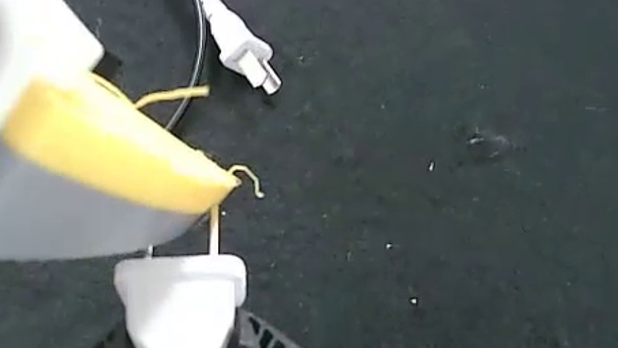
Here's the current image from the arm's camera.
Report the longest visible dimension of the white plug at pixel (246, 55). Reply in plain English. About 4.3 cm, I think.
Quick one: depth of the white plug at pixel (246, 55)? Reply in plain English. Close to 23.9 cm.
